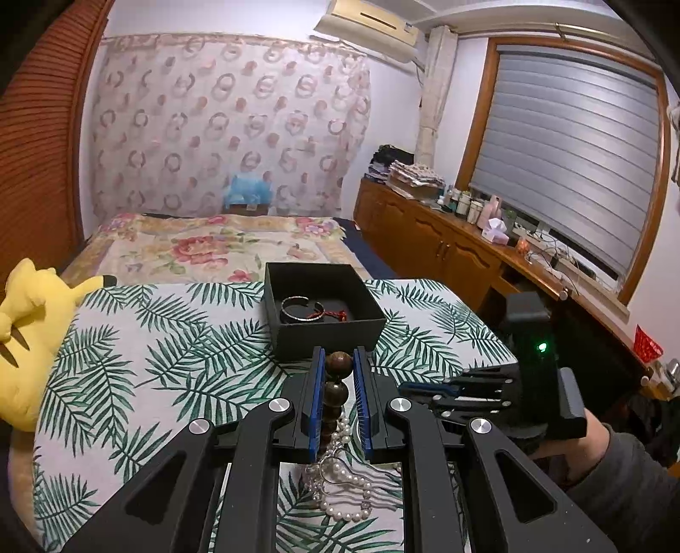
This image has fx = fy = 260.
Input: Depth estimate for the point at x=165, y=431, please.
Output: 17.4 cm
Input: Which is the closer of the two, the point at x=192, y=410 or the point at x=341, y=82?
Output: The point at x=192, y=410
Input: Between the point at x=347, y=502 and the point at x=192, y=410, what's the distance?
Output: 16.5 cm
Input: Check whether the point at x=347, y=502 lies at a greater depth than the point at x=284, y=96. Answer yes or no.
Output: No
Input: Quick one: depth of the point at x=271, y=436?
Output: 6.5 cm
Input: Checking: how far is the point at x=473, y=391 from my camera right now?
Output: 20.9 cm
